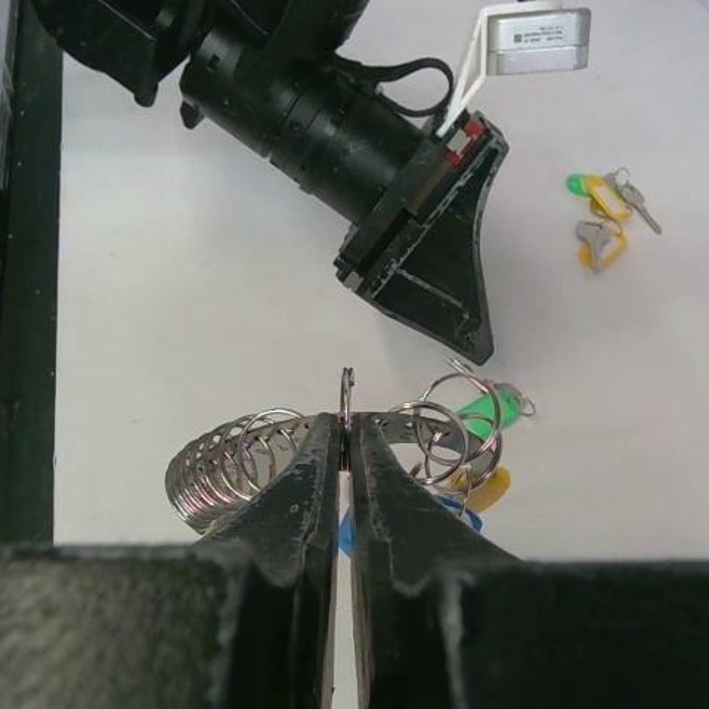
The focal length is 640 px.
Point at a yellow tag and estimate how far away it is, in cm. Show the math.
Position in the image: (606, 198)
Edge pixels: (583, 177), (621, 221)
Size in pixels = sqrt((621 - 583)^2 + (221 - 177)^2) = 58 px
Actual size ≈ 4.8 cm
Depth = focal length * actual size / size in pixels = 640 * 4.8 / 58 = 53.0 cm
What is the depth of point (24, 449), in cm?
32.6
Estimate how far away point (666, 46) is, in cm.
67.1
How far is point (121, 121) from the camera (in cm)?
46.0
